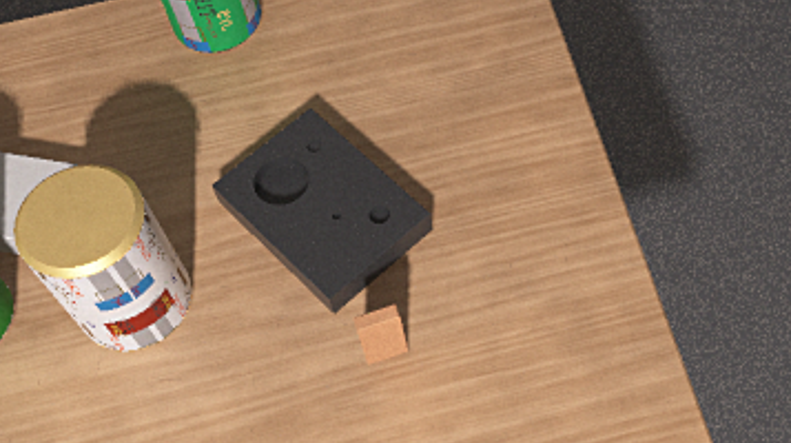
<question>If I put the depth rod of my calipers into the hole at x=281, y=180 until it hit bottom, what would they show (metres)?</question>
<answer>About 0.012 m</answer>
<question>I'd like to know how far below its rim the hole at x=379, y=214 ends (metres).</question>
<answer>About 0.006 m</answer>
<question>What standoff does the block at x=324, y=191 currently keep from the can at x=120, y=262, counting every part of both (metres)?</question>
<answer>About 0.048 m</answer>
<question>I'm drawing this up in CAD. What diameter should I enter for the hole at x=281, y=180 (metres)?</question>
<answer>About 0.037 m</answer>
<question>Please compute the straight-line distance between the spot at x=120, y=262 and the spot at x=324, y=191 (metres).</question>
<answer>About 0.155 m</answer>
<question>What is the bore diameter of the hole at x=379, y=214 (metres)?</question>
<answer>About 0.014 m</answer>
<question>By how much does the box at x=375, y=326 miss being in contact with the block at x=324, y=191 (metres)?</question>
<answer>About 0.033 m</answer>
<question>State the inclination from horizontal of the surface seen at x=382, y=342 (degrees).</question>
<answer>About 90°</answer>
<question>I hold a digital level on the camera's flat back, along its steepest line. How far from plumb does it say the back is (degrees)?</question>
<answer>About 60°</answer>
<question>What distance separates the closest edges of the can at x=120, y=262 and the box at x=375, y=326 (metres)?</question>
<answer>About 0.118 m</answer>
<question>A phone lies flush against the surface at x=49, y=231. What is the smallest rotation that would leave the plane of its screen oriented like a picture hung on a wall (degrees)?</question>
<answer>About 90°</answer>
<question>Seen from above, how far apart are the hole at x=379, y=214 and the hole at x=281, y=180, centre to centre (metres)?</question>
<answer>About 0.071 m</answer>
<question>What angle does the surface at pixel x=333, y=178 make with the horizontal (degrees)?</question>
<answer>About 0°</answer>
